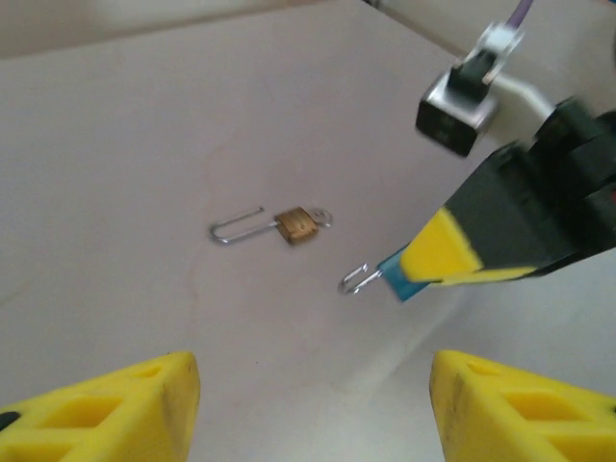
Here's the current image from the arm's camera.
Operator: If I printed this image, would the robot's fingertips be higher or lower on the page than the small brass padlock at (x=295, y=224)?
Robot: lower
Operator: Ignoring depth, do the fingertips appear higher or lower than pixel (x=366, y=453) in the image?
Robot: higher
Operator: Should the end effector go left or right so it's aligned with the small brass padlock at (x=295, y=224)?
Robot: left
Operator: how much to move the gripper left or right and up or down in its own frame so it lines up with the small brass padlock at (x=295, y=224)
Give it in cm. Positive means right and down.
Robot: (-1.3, 5.8)
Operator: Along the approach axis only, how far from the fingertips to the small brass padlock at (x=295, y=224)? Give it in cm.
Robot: 21.2
